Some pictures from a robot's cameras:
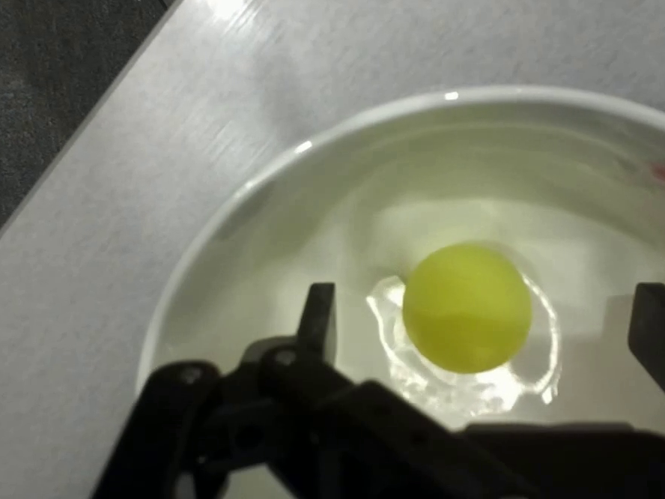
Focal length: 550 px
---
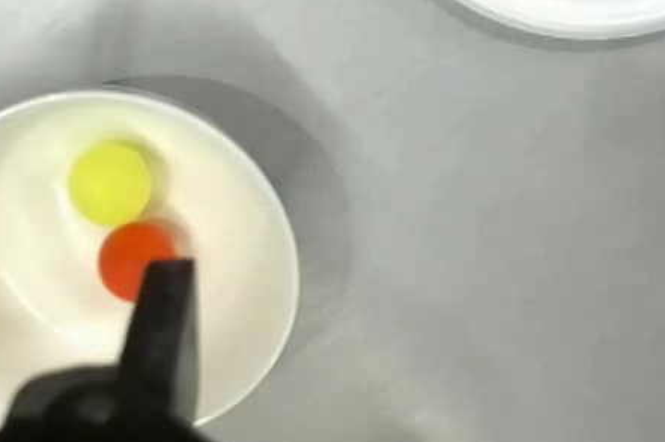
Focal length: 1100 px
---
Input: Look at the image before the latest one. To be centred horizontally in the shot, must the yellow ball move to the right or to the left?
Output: left
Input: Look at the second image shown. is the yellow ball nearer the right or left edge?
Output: left
